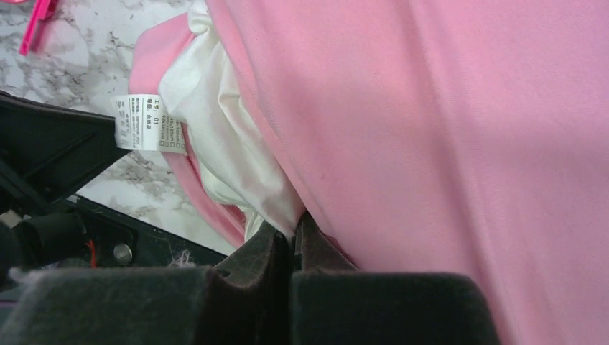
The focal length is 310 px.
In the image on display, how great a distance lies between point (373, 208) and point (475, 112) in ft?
0.159

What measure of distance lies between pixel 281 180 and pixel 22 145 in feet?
0.588

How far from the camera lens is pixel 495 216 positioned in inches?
4.32

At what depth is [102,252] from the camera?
416 millimetres

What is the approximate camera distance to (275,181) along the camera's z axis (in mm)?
116

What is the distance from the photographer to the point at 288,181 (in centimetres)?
11.7

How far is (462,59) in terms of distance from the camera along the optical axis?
10.7 centimetres

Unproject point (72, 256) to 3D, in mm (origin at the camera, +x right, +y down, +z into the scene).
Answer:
(-312, 110, 410)

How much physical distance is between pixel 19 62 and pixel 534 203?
1.969ft

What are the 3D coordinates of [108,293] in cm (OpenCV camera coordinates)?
(-2.1, 1.3, 3.2)

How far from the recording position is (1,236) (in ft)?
1.076

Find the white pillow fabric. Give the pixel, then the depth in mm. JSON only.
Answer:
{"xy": [237, 165], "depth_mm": 116}

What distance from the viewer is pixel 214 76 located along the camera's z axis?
12.1 centimetres

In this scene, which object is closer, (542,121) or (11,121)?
(542,121)

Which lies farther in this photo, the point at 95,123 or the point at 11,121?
the point at 95,123

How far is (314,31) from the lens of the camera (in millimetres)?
111

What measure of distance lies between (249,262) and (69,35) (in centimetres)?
47.4
